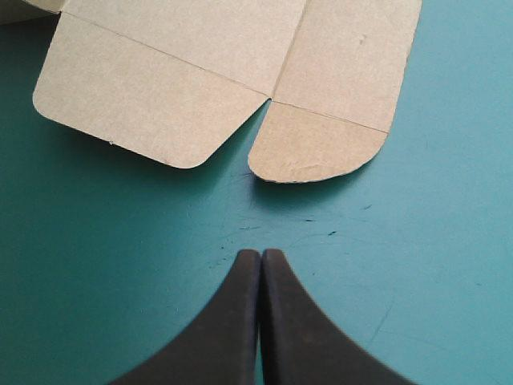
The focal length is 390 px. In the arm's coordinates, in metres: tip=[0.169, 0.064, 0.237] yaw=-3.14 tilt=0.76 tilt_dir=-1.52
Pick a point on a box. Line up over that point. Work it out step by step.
Box: pixel (241, 64)
Spot straight below the gripper: (265, 310)
Gap right in the image: about -0.022 m
Gap up in the image: about 0.194 m
Image right, in the arm's axes = (cos(yaw), sin(yaw)) = (cos(-3.14), sin(-3.14)) = (-1.000, -0.002)
Image up, in the arm's axes = (-sin(yaw), cos(yaw)) = (0.002, -1.000)
Move = gap right * image right + gap up * image up = -0.022 * (-1.000, -0.002) + 0.194 * (0.002, -1.000) = (0.022, -0.194) m
Goal = tip + move = (0.169, 0.064) + (0.022, -0.194) = (0.191, -0.130) m
Length of the move = sqrt(0.022^2 + (-0.194)^2) = 0.195 m
Lined up already (within 0.02 m)? 0.195 >= 0.02, so no
